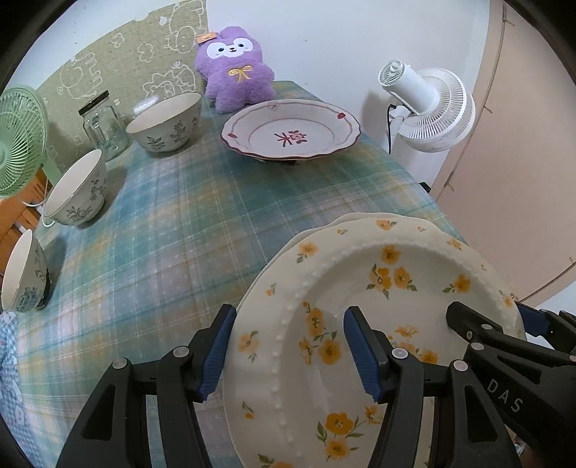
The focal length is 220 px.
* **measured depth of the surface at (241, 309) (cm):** 10.9
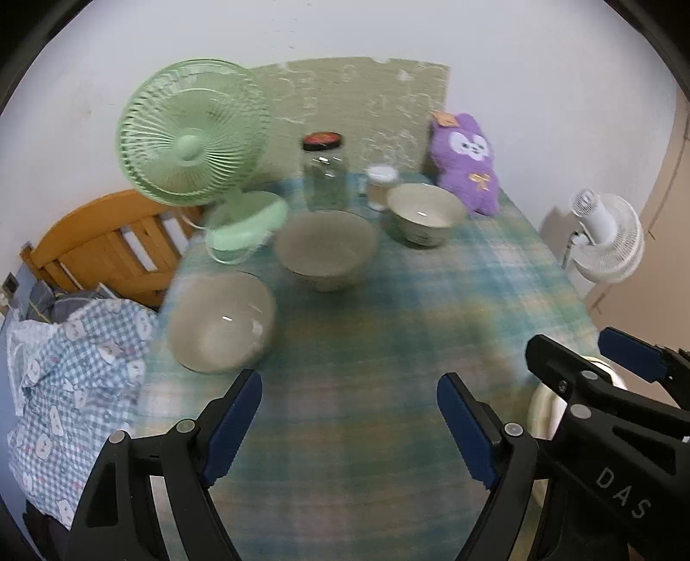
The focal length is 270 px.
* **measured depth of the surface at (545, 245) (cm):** 41.5
